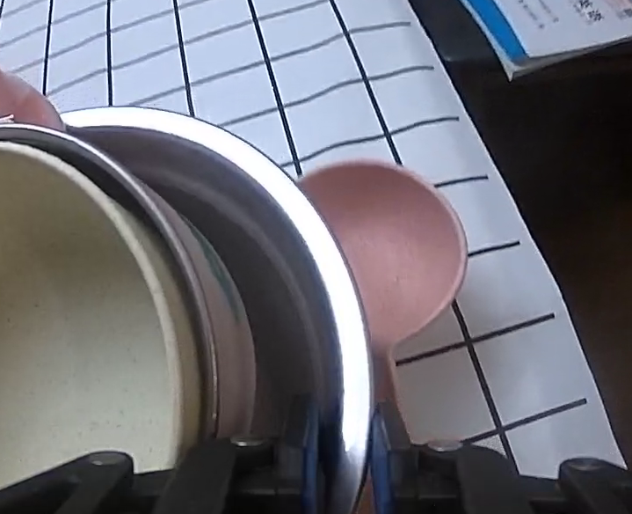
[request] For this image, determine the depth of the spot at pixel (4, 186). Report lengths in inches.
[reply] The spot at pixel (4, 186) lies at roughly 5 in from the camera.
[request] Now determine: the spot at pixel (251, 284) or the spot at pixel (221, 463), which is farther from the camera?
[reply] Measured from the camera, the farther of the spot at pixel (251, 284) and the spot at pixel (221, 463) is the spot at pixel (251, 284).
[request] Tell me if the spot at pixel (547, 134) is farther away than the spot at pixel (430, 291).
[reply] yes
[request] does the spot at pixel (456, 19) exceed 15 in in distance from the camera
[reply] yes
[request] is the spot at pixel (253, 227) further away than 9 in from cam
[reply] no
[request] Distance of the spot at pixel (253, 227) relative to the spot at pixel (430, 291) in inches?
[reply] The distance separating the spot at pixel (430, 291) and the spot at pixel (253, 227) is roughly 3 in.
